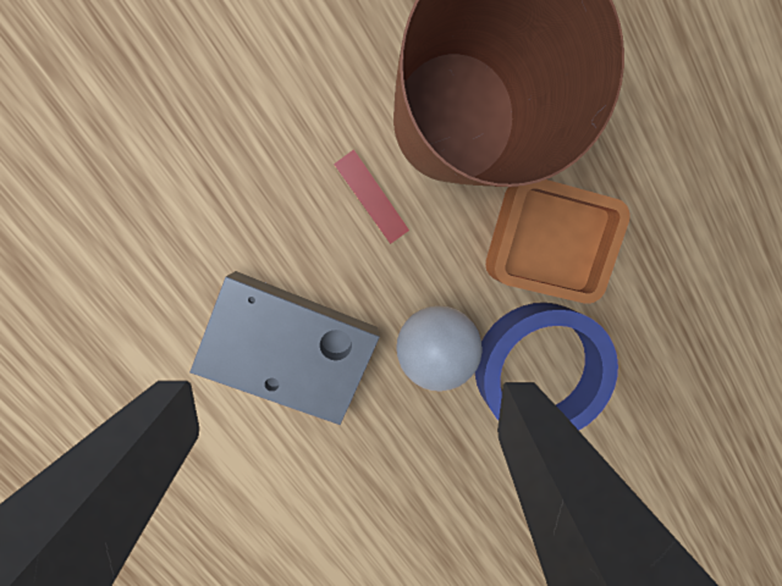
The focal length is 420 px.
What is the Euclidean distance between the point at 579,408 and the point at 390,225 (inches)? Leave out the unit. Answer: 7.7
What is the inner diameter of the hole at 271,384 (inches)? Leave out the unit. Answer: 0.4
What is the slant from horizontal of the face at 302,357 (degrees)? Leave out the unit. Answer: 0
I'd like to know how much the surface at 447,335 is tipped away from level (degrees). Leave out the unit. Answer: 35
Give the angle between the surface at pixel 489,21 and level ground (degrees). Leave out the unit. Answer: 86
